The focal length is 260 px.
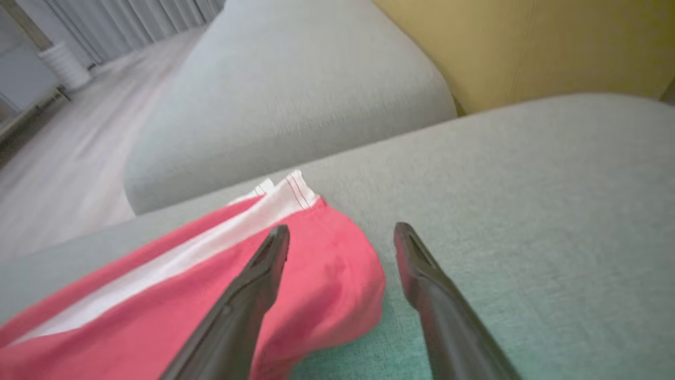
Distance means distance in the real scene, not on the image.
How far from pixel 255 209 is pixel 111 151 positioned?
5.033ft

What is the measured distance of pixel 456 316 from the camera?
2.64 inches

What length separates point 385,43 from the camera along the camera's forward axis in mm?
443

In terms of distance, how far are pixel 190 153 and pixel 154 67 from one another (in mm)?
2342

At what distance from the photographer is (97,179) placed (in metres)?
1.10

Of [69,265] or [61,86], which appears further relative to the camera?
[61,86]

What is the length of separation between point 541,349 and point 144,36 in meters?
3.80

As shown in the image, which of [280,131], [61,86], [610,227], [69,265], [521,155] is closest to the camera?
[610,227]

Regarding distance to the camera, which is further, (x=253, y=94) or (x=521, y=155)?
(x=253, y=94)

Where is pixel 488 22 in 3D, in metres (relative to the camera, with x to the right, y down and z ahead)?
(0.194, -0.243, 0.324)

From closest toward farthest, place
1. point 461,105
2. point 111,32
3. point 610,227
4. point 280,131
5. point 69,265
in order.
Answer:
point 610,227, point 69,265, point 280,131, point 461,105, point 111,32

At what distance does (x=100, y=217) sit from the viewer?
92.6cm

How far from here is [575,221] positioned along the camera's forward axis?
153mm

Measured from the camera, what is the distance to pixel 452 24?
394 mm

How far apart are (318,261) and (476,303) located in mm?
87

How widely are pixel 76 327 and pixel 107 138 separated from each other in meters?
1.69

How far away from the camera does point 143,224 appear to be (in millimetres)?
256

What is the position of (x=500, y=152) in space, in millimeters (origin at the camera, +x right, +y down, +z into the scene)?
(130, -48, 206)

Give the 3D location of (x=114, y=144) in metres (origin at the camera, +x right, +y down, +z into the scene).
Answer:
(-1.140, -0.344, 1.291)

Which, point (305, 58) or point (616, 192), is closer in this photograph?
point (616, 192)

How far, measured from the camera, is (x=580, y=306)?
124 mm

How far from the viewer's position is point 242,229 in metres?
0.19

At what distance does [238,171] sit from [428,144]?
27.7 cm
